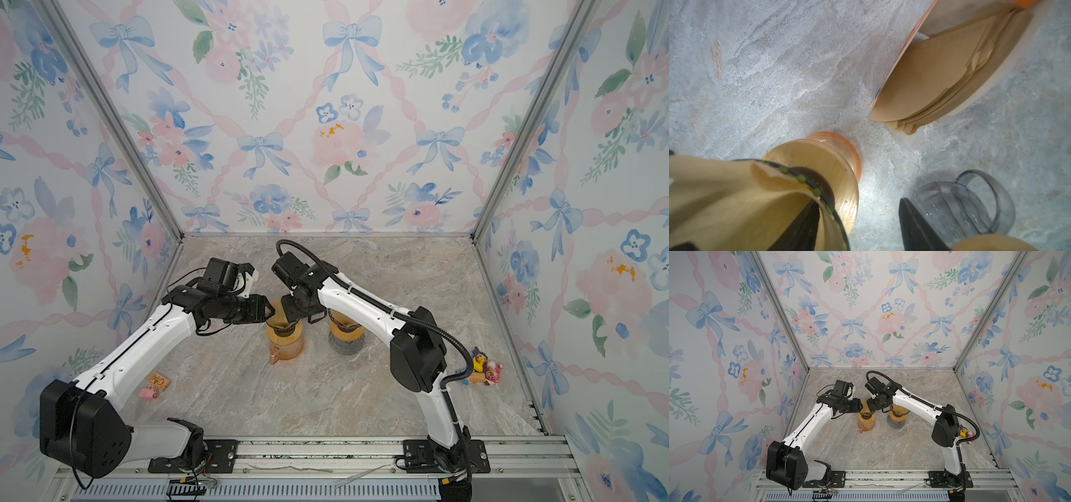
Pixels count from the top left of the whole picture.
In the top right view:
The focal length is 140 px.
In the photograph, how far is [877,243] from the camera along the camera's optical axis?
0.229 metres

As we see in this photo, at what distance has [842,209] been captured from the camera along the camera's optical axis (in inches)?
4.74

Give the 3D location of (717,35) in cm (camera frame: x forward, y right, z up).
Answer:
(22.6, -22.8, 13.6)

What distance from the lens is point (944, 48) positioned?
13.3 centimetres

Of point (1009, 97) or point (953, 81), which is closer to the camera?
point (953, 81)

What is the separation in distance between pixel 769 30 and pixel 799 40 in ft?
0.166

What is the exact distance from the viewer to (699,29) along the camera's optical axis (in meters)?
0.228

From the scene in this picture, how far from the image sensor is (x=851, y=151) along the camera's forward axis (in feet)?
0.691

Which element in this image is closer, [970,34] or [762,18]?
[970,34]

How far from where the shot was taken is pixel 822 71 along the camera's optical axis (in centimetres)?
21.3

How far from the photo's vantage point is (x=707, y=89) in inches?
9.32

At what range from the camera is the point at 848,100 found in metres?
0.213

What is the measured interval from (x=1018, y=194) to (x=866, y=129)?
9.17 inches

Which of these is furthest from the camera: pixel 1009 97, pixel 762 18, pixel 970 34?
pixel 762 18

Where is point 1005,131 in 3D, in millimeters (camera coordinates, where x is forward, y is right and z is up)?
(193, 201, -9)

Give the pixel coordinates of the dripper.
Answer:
(808, 184)

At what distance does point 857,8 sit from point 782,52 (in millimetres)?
126

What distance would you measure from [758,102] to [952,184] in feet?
1.015
